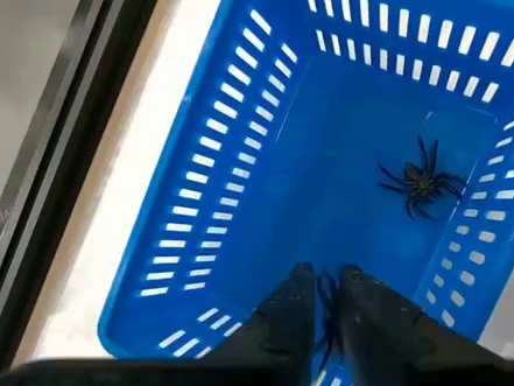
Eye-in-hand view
What's the lateral misalignment of the black spider at (424, 184) relative to the jaws? Right by 4.5 cm.
Along the approach axis, how far is the blue basket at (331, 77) ahead of the jaws? 8.5 cm.
How far to the side of the end effector does the blue basket lie? Right by 0.7 cm.
Could you estimate how far the black spider at (424, 184) is from the camera? 15.7 cm.
In the gripper frame, how far must I translate up or down so I'm aligned with the blue basket? Up by 5.5 cm.
